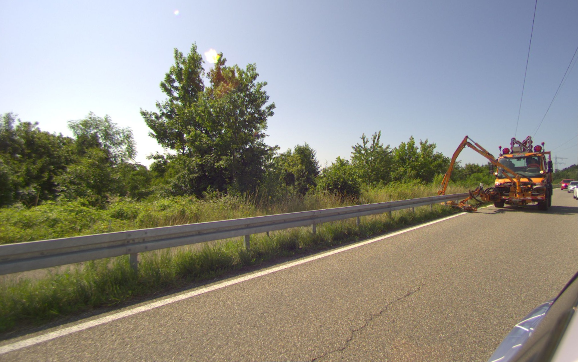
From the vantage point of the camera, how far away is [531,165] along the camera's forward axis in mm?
15967

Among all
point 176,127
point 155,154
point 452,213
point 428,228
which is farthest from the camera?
point 155,154

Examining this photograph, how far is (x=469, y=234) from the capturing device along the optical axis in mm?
7968

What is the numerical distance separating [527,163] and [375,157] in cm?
1045

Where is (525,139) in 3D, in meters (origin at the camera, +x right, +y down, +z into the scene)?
(13.30, -2.03, 16.55)

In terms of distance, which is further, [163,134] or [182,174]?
[163,134]

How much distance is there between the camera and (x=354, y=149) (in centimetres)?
2535

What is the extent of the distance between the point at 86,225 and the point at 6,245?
1.49 meters

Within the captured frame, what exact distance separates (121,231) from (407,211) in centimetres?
901

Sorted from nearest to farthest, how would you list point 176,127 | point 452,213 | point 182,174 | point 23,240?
1. point 23,240
2. point 452,213
3. point 182,174
4. point 176,127

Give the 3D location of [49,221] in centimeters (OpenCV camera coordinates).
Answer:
(-545, 97, 690)

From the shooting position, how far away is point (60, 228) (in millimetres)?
6465

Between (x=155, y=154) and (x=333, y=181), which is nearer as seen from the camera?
(x=333, y=181)

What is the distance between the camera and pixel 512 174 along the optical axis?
1454 cm

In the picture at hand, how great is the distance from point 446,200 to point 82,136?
17.4 metres

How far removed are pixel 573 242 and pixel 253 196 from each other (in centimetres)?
928

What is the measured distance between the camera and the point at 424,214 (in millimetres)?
10866

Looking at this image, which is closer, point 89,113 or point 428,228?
point 428,228

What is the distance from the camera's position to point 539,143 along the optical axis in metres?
16.2

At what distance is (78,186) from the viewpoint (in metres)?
12.1

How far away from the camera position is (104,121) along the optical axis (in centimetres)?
1506

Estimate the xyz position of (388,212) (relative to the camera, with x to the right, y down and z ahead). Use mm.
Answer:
(3386, 1090, 9792)

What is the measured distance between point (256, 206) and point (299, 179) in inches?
432
